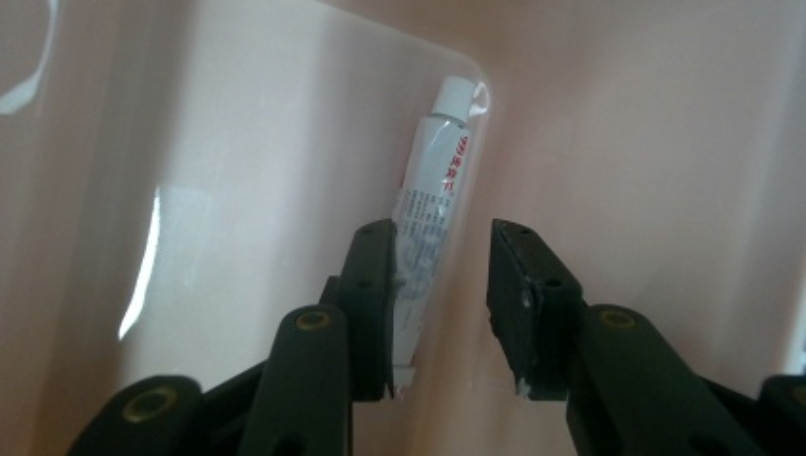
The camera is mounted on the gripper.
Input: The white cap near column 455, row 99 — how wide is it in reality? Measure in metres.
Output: 0.014 metres
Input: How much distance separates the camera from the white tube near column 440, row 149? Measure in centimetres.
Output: 16.8 centimetres
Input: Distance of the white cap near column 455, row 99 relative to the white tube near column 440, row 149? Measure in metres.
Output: 0.023 metres
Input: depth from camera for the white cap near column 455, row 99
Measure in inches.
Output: 6.8 inches
